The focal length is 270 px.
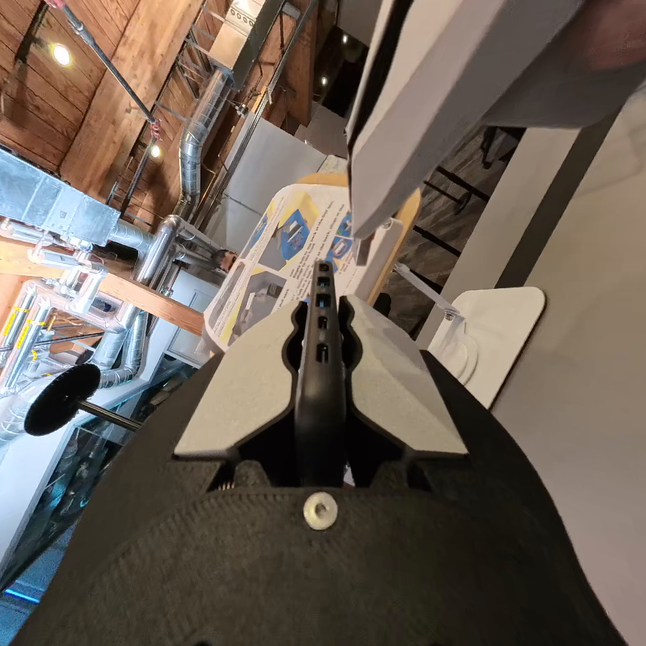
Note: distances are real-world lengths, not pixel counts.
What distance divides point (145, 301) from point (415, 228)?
2397 mm

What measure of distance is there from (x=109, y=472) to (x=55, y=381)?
71.78 inches

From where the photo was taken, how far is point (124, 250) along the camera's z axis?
3.13 metres

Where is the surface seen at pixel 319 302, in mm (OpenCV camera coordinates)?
(-2, -8, 105)

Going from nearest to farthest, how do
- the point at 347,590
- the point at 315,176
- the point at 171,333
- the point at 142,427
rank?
the point at 347,590 < the point at 142,427 < the point at 315,176 < the point at 171,333

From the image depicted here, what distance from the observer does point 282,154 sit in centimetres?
437.5

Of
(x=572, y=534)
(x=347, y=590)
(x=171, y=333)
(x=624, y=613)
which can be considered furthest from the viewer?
(x=171, y=333)

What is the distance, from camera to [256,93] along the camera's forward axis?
3.42 metres

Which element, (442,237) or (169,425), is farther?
(442,237)

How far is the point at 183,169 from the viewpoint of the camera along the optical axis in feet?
9.72

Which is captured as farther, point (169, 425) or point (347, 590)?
point (169, 425)

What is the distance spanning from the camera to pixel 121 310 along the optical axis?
269.7 centimetres

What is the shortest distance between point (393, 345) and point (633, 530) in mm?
190

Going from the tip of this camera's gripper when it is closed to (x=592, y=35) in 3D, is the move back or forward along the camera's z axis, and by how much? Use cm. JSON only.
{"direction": "back", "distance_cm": 9.2}

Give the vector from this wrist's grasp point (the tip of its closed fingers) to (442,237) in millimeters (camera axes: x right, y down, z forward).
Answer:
(1254, -887, 2708)

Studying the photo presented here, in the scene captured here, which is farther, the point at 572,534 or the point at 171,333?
the point at 171,333

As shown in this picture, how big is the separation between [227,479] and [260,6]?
4089mm

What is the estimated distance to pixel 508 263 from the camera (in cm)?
35.6

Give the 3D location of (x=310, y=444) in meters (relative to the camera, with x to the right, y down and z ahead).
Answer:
(-0.003, 0.029, 0.064)

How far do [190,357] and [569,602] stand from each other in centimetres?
436.2

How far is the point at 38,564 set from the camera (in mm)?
3930

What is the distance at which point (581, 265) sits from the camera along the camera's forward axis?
0.26m

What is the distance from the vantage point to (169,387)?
4520 millimetres

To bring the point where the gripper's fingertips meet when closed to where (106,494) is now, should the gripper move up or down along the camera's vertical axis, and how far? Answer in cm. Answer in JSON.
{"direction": "down", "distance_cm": 4.5}

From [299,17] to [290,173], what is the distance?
219.8cm

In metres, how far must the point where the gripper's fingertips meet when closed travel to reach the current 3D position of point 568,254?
0.29

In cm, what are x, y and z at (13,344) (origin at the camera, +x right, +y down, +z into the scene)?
(-267.1, 18.8, 234.2)
